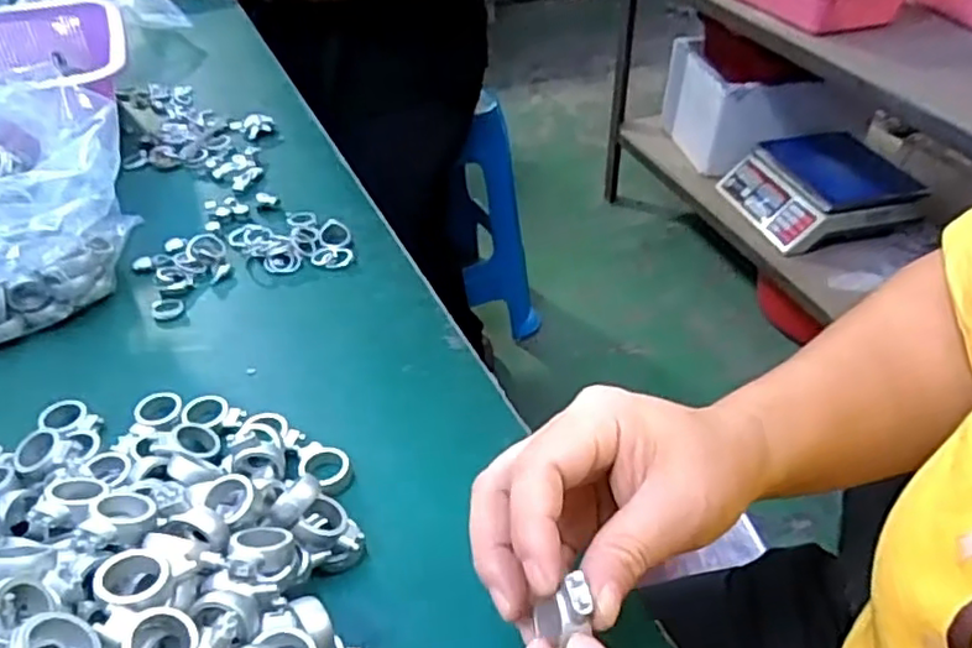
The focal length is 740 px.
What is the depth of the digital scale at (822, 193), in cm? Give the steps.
Endpoints: (716, 184), (929, 192)
Physical span ~ 40.8 cm
Span in pixels = sqrt((929 - 716)**2 + (192 - 184)**2) = 213 px
Distance from the camera = focal length * physical span / span in pixels = 740 * 40.8 / 213 = 141.7 cm
